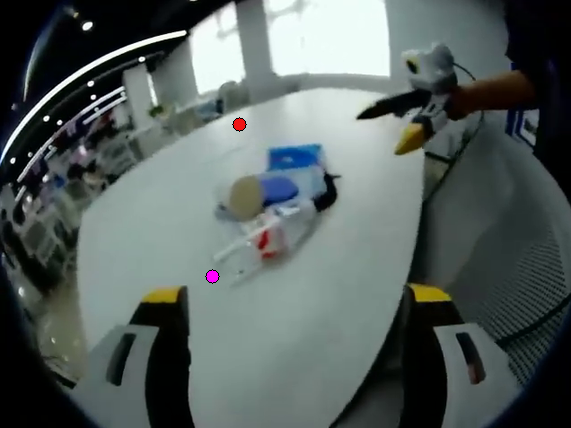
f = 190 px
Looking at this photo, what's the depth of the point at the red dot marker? Roughly 88.2 cm from the viewpoint.
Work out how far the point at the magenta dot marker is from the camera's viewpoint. 26.7 cm.
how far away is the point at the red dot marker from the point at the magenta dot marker 83.7 cm
